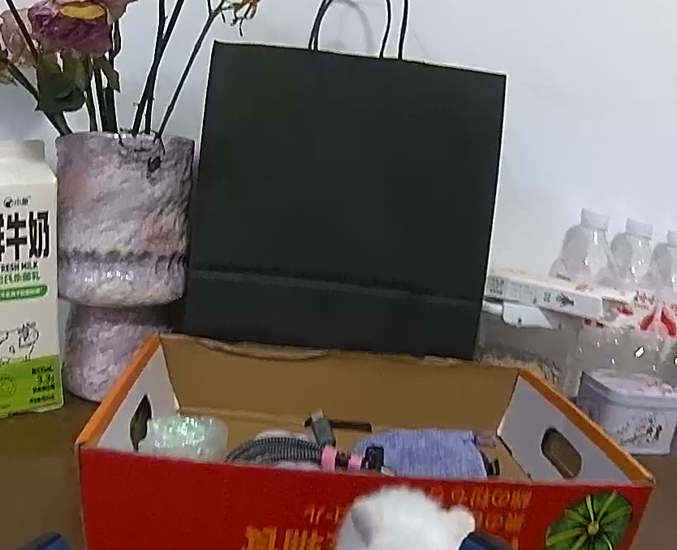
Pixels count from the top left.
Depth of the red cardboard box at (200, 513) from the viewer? Its depth is about 11.0 inches.
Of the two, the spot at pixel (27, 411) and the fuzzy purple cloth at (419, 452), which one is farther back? Probably the spot at pixel (27, 411).
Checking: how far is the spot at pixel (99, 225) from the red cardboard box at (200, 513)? Best guess: 11.0 inches.
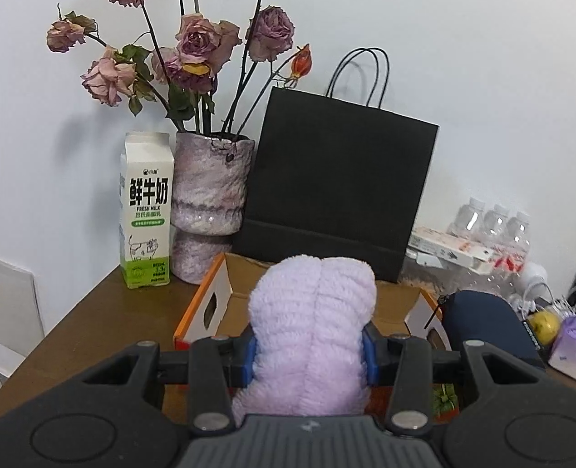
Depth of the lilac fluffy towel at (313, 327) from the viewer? Its depth is about 4.6 inches.
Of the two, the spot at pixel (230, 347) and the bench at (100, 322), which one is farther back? Probably the bench at (100, 322).
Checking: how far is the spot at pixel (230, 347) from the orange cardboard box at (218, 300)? Best guess: 14.1 inches.
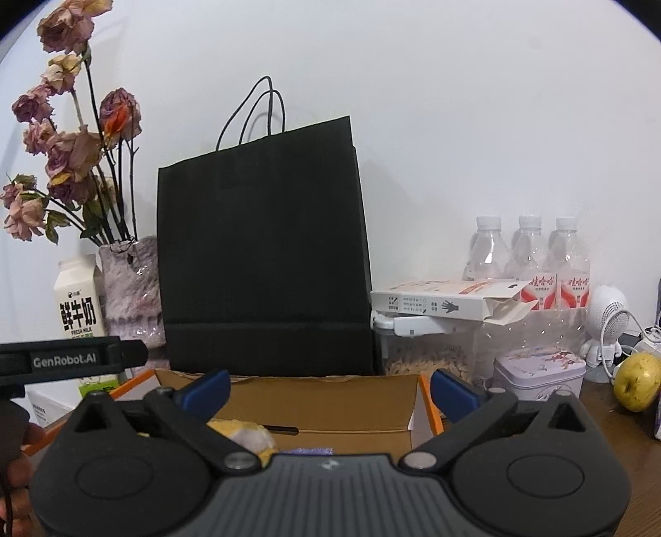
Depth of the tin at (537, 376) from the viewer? Its depth is about 10.0 inches.
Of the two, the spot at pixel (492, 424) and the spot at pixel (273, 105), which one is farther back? Probably the spot at pixel (273, 105).
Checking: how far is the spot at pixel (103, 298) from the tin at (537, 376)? Best guess: 21.3 inches.
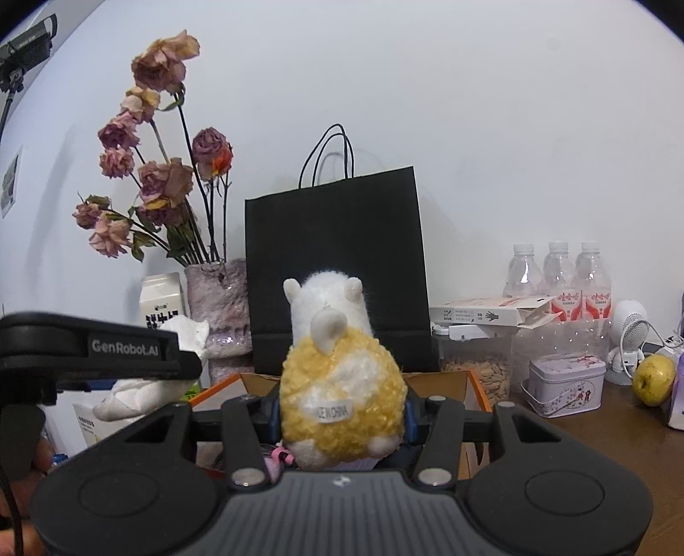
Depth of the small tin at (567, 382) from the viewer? Its depth is about 12.6 inches.
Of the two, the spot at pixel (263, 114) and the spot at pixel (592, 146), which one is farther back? Probably the spot at pixel (263, 114).
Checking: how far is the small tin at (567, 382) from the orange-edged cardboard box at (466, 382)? Best guess: 5.4 inches.
